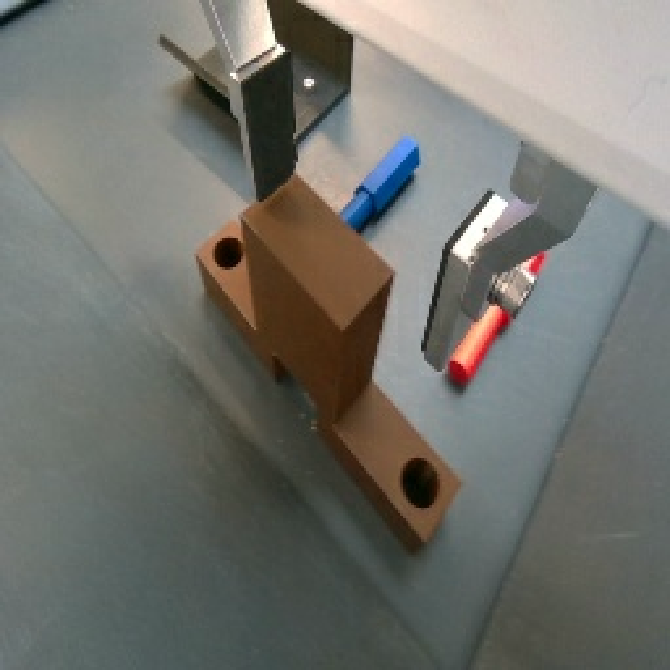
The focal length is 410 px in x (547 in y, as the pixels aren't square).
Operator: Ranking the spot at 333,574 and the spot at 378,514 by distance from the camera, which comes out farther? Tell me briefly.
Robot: Farther: the spot at 378,514
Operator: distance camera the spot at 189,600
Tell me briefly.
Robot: Approximately 14.5 cm.
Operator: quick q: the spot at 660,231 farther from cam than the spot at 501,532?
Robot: Yes
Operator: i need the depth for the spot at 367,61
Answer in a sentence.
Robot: Its depth is about 38.3 cm.
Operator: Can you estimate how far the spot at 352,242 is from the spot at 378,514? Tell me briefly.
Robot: About 11.8 cm, straight-line.
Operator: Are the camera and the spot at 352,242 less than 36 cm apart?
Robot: Yes
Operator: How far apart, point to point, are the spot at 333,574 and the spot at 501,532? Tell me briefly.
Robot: Close to 9.8 cm.
